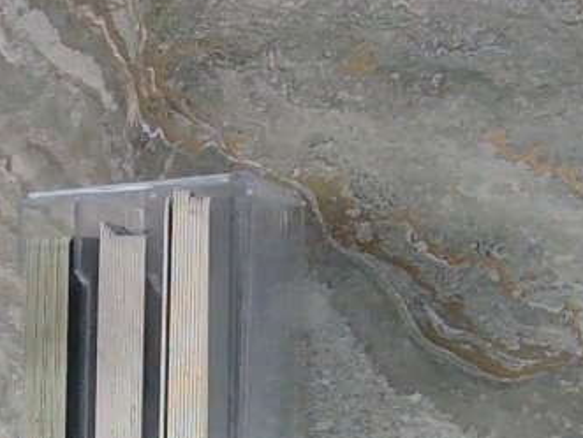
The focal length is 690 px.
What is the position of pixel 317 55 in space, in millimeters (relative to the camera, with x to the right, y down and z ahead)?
(7, -50, 215)

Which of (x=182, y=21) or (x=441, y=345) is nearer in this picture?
(x=441, y=345)

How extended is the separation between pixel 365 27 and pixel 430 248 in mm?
67

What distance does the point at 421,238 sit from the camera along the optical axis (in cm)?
19.6

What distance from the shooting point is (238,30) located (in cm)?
22.9

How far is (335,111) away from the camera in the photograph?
21.1cm

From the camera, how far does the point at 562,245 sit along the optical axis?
0.179 m

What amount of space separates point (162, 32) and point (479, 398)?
15.9 cm

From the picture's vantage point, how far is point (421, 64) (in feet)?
0.653

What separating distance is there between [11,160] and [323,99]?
0.477ft

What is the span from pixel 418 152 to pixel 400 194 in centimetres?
1.3

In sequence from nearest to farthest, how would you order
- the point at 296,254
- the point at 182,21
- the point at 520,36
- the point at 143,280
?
the point at 143,280, the point at 520,36, the point at 296,254, the point at 182,21

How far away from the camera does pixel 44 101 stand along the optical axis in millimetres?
273

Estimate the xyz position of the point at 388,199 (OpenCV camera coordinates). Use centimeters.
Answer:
(2.7, -0.5, 20.1)

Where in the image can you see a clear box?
[270, 308]

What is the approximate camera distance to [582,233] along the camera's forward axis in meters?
0.177

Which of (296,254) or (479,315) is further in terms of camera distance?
(296,254)

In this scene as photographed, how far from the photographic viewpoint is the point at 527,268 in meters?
0.183
